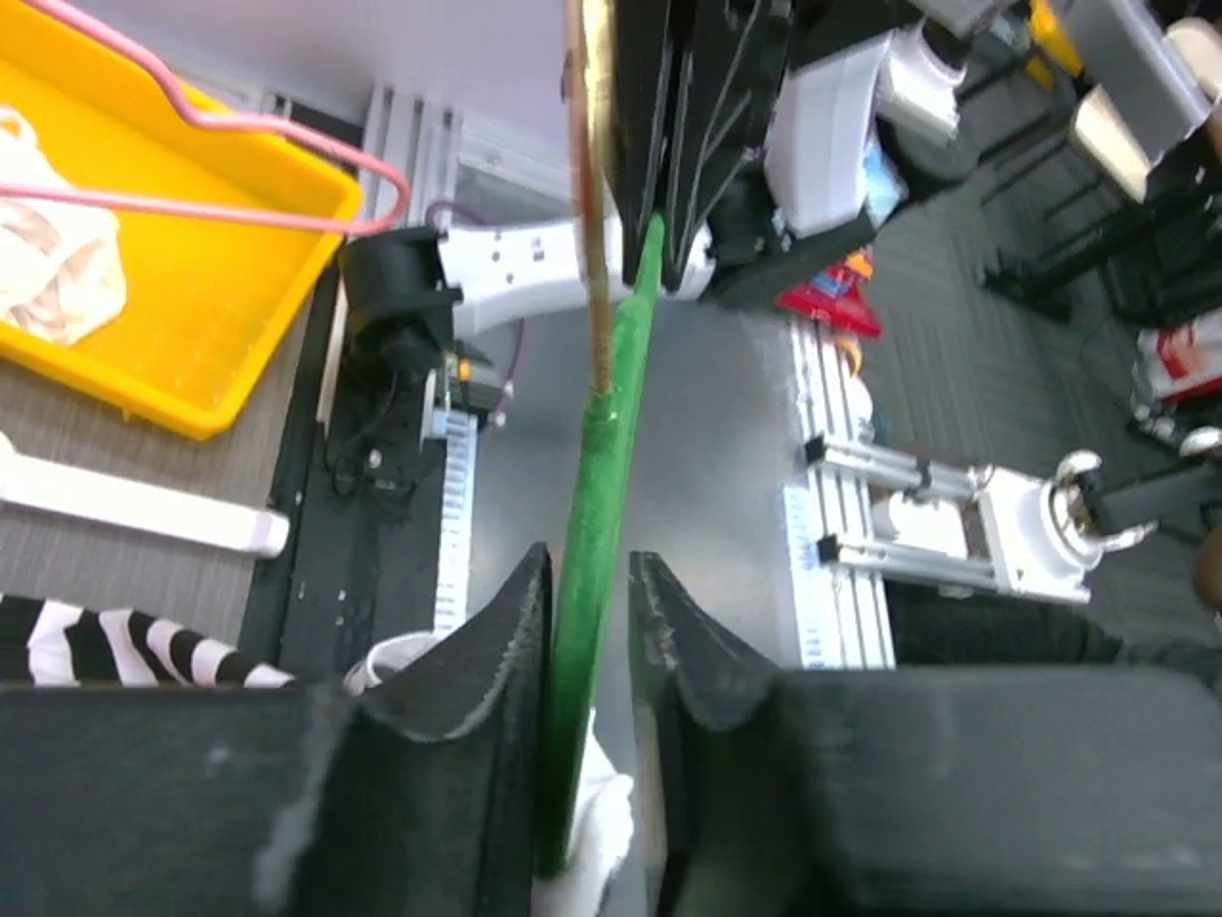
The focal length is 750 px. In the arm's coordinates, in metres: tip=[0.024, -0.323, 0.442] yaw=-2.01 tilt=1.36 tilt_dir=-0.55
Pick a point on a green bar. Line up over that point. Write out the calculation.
Green bar: at (569, 650)
Going straight down, the gripper lands at: (303, 746)
Error right in the image ~ -0.015 m, after correcting for the viewing angle (in raw pixels, the point is right of the landing spot)
Error up in the image ~ -0.024 m, after correcting for the viewing angle (in raw pixels, the point is above the landing spot)
Image right, in the arm's axes = (cos(yaw), sin(yaw)) = (cos(-2.01), sin(-2.01)) = (-0.425, -0.905)
Image up, in the arm's axes = (-sin(yaw), cos(yaw)) = (0.905, -0.425)
Move = error right * image right + error up * image up = -0.015 * (-0.425, -0.905) + (-0.024) * (0.905, -0.425) = (-0.015, 0.024) m
Target = tip + move = (0.024, -0.323) + (-0.015, 0.024) = (0.009, -0.299) m
Length of the move = sqrt((-0.015)**2 + 0.024**2) = 0.028 m
Lined up before the move (within 0.02 m)? 0.028 >= 0.02, so no
